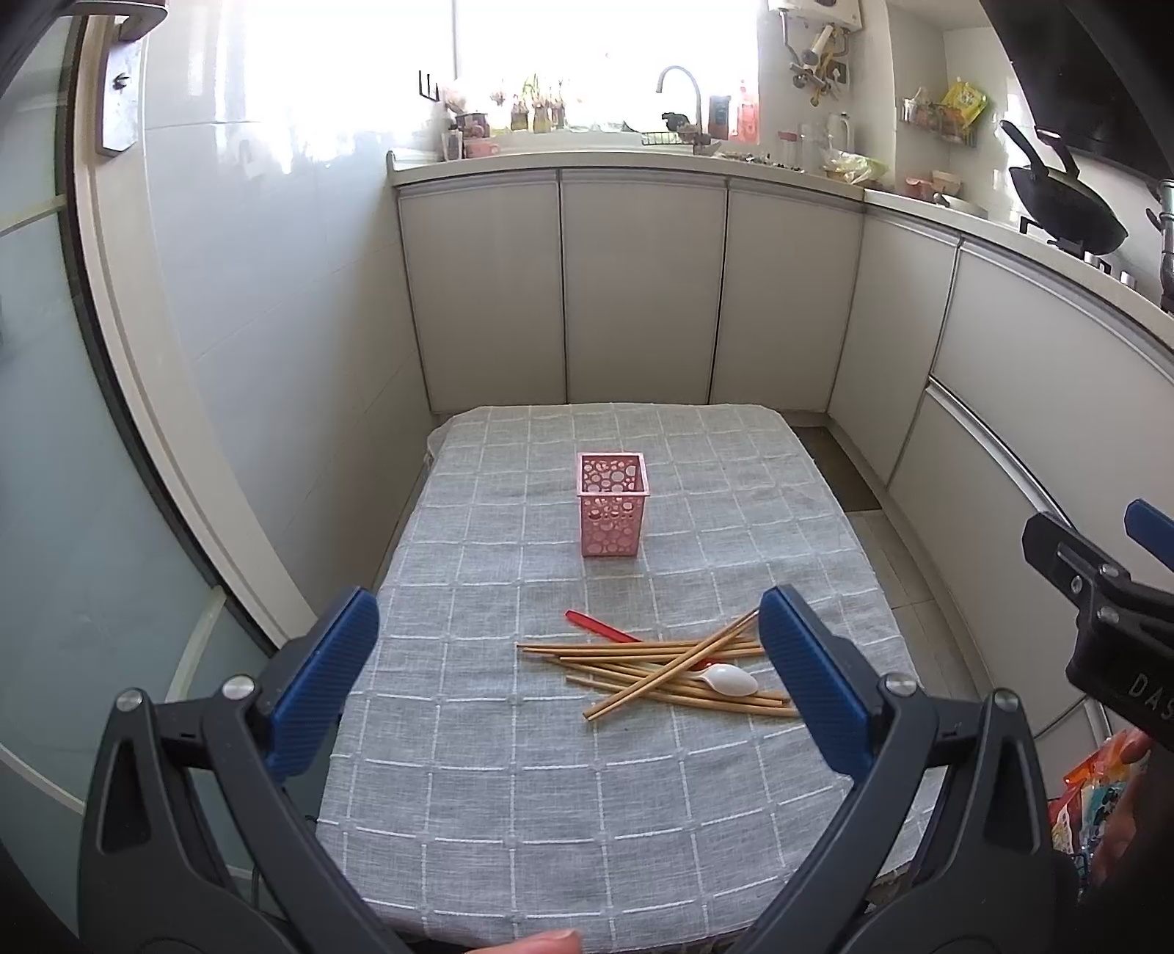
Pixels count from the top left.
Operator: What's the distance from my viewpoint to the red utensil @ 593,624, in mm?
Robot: 435
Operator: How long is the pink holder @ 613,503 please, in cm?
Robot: 11.7
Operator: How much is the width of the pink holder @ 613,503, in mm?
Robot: 67
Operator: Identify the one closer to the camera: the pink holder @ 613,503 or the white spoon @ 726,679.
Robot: white spoon
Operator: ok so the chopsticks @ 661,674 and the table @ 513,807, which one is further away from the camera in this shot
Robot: chopsticks
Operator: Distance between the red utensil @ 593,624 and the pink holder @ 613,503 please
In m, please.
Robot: 0.126
